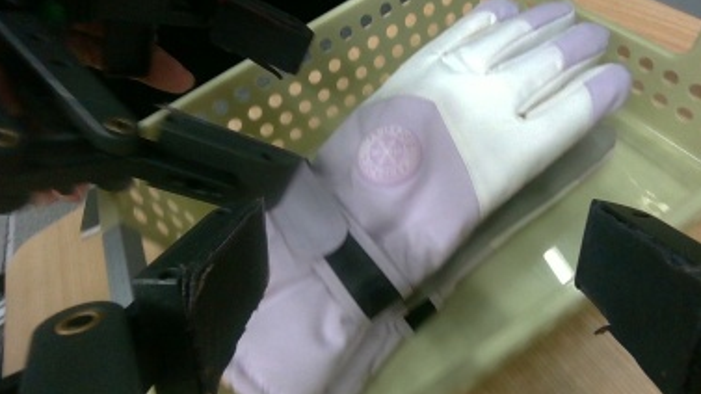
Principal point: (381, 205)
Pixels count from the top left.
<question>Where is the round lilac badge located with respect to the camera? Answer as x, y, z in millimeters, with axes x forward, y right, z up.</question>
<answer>(182, 4, 24)</answer>
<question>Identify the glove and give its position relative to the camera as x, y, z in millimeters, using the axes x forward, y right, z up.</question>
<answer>(185, 56, 52)</answer>
